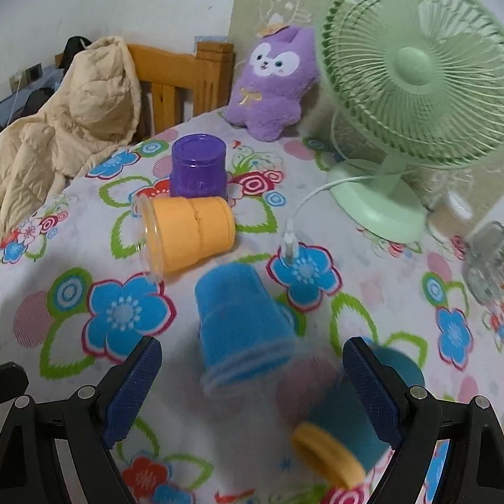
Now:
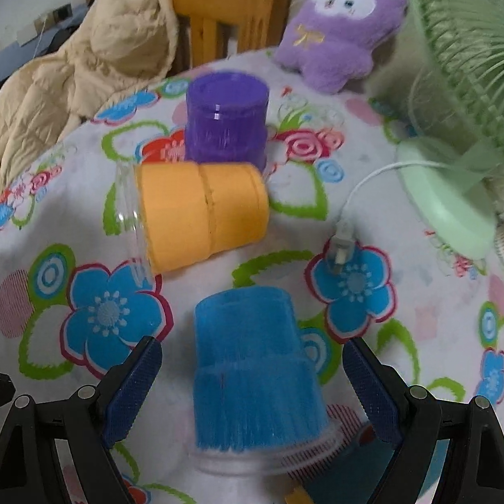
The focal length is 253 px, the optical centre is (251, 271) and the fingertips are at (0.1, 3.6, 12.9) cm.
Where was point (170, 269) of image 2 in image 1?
[174, 268]
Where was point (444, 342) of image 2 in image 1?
[393, 305]
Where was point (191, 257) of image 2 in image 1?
[188, 259]
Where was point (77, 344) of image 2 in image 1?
[98, 341]
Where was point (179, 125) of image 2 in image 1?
[159, 177]
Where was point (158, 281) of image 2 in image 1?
[161, 286]
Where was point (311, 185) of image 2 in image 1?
[262, 210]
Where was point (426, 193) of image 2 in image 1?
[355, 201]
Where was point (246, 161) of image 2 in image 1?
[216, 196]
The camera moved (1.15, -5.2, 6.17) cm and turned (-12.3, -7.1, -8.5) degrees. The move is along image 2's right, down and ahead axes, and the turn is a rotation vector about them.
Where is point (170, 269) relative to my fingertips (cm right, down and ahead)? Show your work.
In image 1: (174, 268)
Lens distortion: small
Without the rotation = (174, 268) rotated by (12.3, 7.1, 8.5) degrees = (211, 205)
Parallax in y = 205 − 269 = -64 px
Pixels from centre = 205 − 271 = -66 px
Depth = (focal length × move down − pixels from centre × move ahead) ÷ parallax = (253 × (-5.2) − (-66) × 6.17) ÷ (-64) = (-1315.6 − (-407.22)) ÷ (-64) = -908.38 ÷ (-64) = 14.2 cm
Right of the camera = (x − centre x) × depth ÷ focal length = (170 − 251) × 14.2 ÷ 253 = -4.5 cm
Down from the camera = (y − centre y) × depth ÷ focal length = (269 − 271) × 14.2 ÷ 253 = -0.1 cm
From the fingertips = (right, down, depth) − fingertips = (-4.5, -0.1, 14.2) − (0.1, 3.6, 12.9) = (-4.6, -3.7, 1.3) cm
Between the fingers? no
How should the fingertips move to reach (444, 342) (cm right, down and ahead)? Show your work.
In image 1: (393, 305)
Lens distortion: too large to triangulate
Depth by eye ≈ 17.0 cm
Right of the camera ≈ 17.2 cm
Down from the camera ≈ 6.3 cm
From the fingertips = (right, down, depth) − fingertips = (17.2, 6.3, 17.0) − (0.1, 3.6, 12.9) = (17.1, 2.7, 4.1) cm
Between the fingers? no
